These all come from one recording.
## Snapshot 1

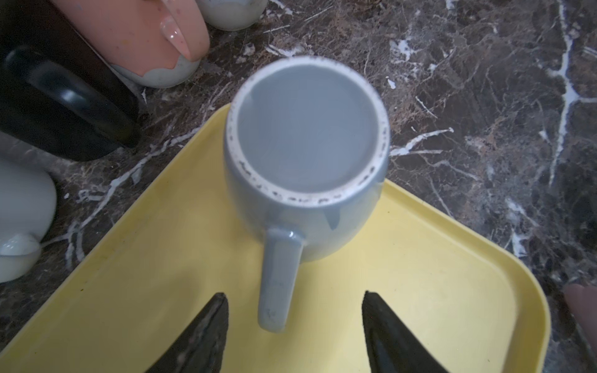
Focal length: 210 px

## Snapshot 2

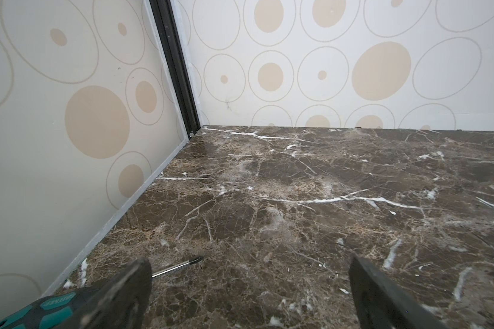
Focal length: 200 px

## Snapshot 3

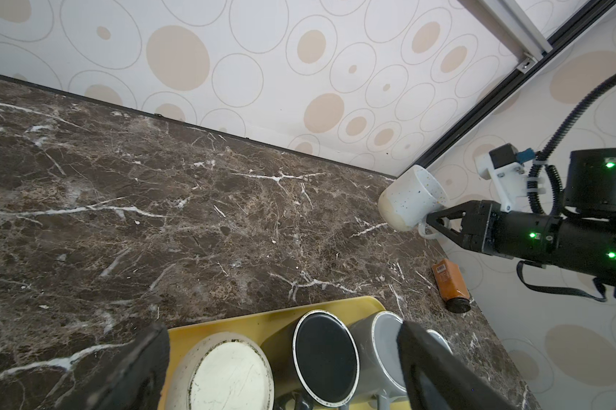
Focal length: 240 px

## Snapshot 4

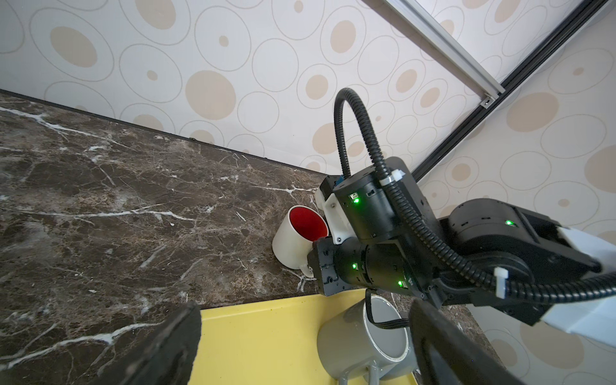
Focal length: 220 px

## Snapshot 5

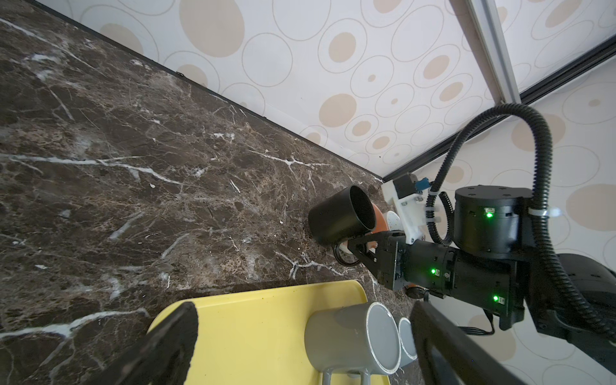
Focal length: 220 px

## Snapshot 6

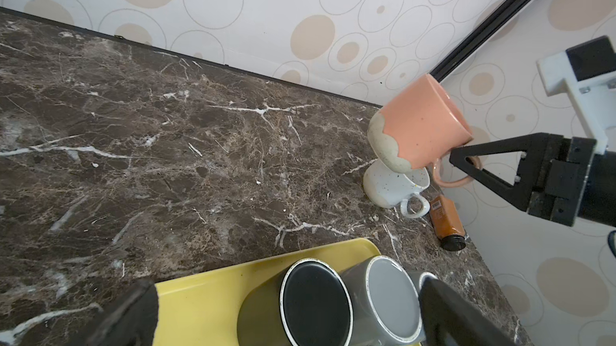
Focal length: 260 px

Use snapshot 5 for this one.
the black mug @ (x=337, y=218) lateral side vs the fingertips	right
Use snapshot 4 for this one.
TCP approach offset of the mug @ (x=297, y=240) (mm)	229
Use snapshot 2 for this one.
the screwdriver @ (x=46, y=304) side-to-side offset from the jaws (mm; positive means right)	-178
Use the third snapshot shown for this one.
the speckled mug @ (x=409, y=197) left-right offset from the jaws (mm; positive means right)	+223
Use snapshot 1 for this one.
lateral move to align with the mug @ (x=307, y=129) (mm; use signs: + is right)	+4
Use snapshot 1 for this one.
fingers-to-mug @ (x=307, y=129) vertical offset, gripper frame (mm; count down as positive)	-73
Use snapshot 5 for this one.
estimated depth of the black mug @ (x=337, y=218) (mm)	368
